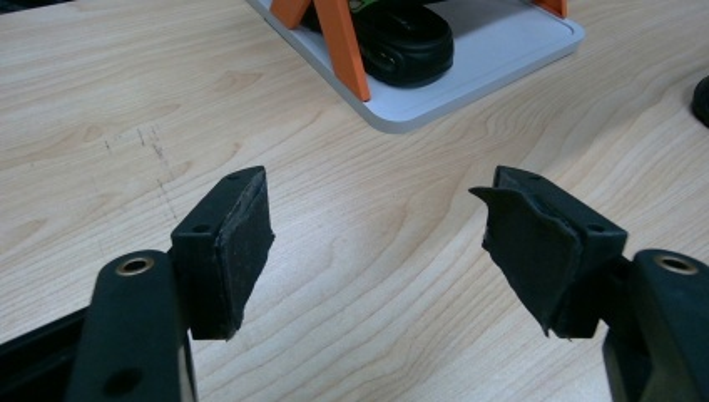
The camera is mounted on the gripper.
I wonder if the spot at pixel column 174, row 275 is further away from the camera than the spot at pixel column 470, row 287. True or false? False
From where this photo was taken, how far away is the spot at pixel column 111, row 61? ~282 mm
How far apart are the spot at pixel column 174, row 275 and the spot at pixel column 470, row 287 in real space, point to point? ~159 mm
What's the distance from my viewpoint to the spot at pixel column 285, row 27? ~307 mm
Need to know the nearer one: the spot at pixel column 475, row 355 or the spot at pixel column 211, row 91. The spot at pixel column 475, row 355
